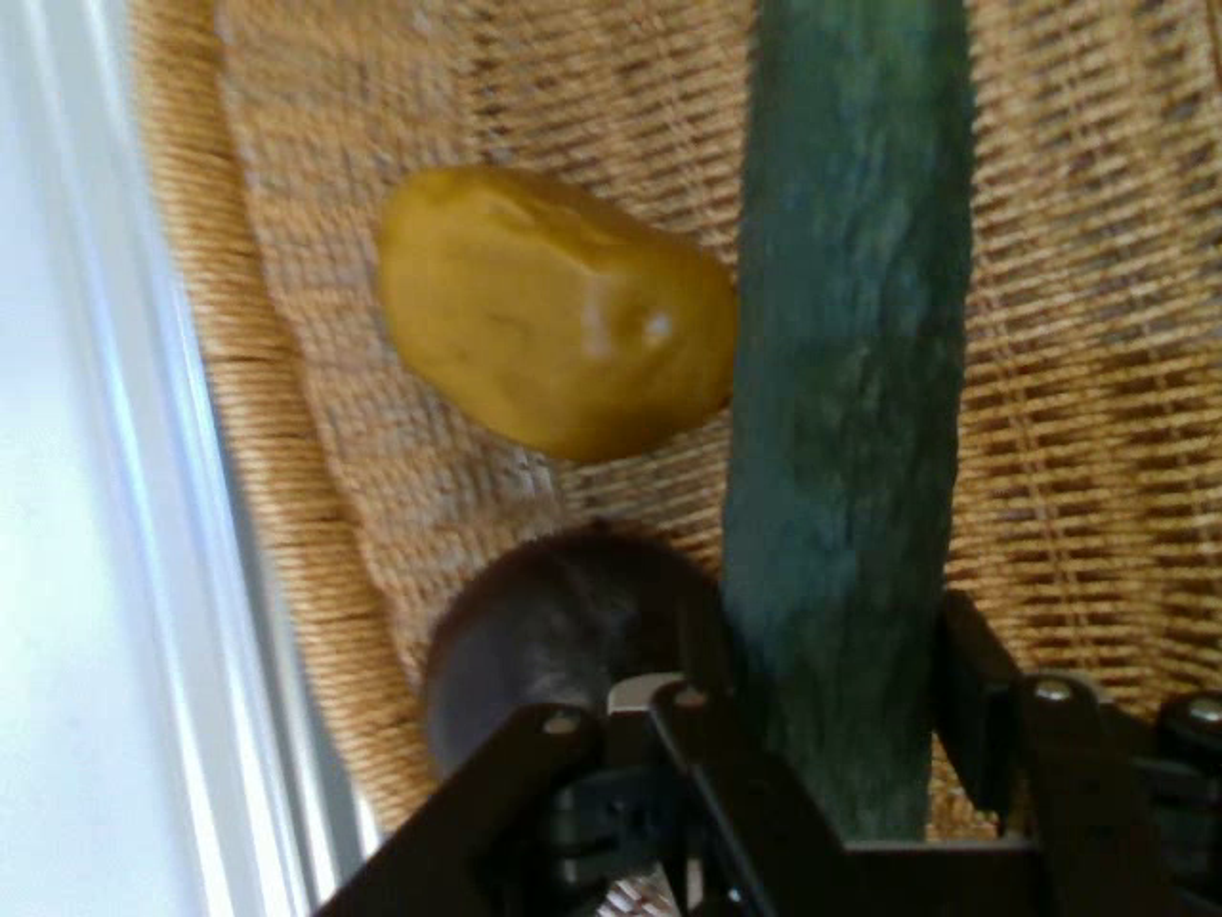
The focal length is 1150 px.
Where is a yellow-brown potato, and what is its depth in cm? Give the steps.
Pixel: (550, 308)
Opposite edges: (497, 432), (604, 202)
Apparent size = √((604 − 497)² + (432 − 202)²) = 254 px
True size ≈ 6.0 cm
Depth = focal length × true size / apparent size = 1150 × 6.0 / 254 = 27.2 cm
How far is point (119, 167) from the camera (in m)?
0.399
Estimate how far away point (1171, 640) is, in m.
0.254
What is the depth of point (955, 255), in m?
0.154
